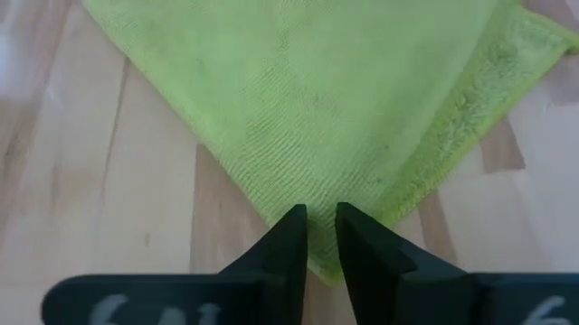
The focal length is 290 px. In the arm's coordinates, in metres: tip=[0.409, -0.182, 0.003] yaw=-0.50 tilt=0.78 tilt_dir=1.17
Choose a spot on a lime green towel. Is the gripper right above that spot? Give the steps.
Lime green towel: at (338, 95)
Where the gripper would land: (319, 217)
Error right in the picture ~ 0.010 m
Error up in the picture ~ 0.053 m
Picture right, in the arm's axes = (cos(yaw), sin(yaw)) = (cos(-0.50), sin(-0.50)) = (0.878, -0.479)
Picture up, in the arm's axes = (-sin(yaw), cos(yaw)) = (0.479, 0.878)
Move = error right * picture right + error up * picture up = 0.010 * (0.878, -0.479) + 0.053 * (0.479, 0.878) = (0.034, 0.042) m
Goal = tip + move = (0.409, -0.182) + (0.034, 0.042) = (0.443, -0.140) m
Length of the move = sqrt(0.034**2 + 0.042**2) = 0.054 m
Lined up (within 0.02 m)? 0.054 >= 0.02, so no
